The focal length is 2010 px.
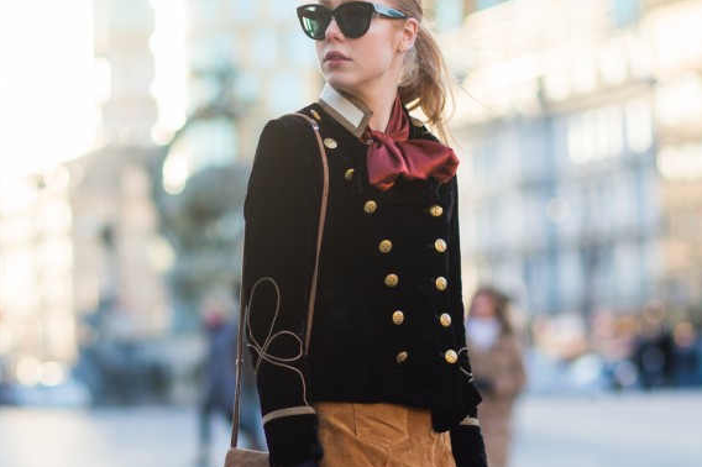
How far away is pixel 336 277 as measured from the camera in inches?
138

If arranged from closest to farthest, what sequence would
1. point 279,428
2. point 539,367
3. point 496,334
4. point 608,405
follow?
1. point 279,428
2. point 496,334
3. point 608,405
4. point 539,367

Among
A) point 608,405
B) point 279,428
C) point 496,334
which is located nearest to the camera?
point 279,428

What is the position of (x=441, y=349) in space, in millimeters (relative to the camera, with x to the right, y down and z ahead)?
(161, 205, 3566)

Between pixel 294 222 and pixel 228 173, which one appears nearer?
pixel 294 222

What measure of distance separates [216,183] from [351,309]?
1458 inches

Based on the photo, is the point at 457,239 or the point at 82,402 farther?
the point at 82,402

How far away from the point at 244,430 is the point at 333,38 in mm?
17096

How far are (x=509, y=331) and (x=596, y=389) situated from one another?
3900 cm

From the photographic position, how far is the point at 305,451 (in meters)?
3.38

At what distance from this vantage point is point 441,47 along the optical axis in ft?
13.0

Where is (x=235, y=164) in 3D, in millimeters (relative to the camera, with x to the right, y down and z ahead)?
(-2298, -1364, 40082)

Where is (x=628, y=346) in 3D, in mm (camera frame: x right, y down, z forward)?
(7694, 3135, 55470)

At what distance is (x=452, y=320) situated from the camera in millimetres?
3633

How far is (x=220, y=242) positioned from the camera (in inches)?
1639

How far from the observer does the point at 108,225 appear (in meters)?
45.8

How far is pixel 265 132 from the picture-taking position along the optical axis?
3.53 metres

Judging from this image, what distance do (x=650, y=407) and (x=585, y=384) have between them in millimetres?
11881

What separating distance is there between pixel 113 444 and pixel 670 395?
19.5 m

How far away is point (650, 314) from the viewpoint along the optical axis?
52539 millimetres

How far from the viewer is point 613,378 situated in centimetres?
5183

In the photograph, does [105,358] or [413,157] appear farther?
[105,358]

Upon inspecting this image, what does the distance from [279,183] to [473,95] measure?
68 centimetres
